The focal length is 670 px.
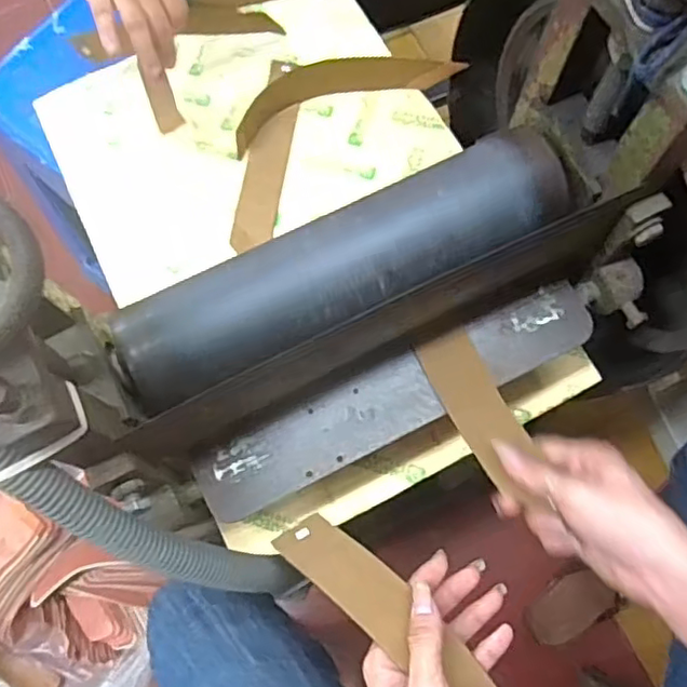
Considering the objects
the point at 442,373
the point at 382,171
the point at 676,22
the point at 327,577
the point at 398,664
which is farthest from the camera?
the point at 382,171

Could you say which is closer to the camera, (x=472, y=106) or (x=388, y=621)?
(x=388, y=621)

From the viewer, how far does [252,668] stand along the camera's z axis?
463mm

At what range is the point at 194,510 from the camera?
471 millimetres

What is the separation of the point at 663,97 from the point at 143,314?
1.013 ft

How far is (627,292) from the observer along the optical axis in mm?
481

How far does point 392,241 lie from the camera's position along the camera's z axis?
0.422 metres

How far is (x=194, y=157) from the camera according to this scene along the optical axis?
64.3cm

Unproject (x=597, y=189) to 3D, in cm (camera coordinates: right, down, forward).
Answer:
(16.3, -9.9, 43.2)

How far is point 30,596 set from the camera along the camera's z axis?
0.811 meters

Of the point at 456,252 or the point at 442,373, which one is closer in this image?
the point at 456,252

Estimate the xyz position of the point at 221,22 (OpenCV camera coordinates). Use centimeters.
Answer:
(-11.4, -30.0, 63.0)

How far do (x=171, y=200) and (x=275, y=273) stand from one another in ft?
0.861

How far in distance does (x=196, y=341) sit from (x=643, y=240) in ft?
0.943

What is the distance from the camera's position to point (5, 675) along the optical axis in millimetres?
895

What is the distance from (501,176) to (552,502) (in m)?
0.207

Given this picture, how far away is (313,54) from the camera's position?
684mm

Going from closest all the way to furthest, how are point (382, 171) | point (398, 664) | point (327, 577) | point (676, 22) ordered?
point (676, 22) < point (398, 664) < point (327, 577) < point (382, 171)

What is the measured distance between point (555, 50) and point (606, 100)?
0.046 meters

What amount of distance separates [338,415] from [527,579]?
607 millimetres

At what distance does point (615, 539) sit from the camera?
375mm

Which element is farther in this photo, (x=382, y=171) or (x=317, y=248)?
(x=382, y=171)

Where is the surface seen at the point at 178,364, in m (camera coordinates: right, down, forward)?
(-0.098, 0.013, 0.396)
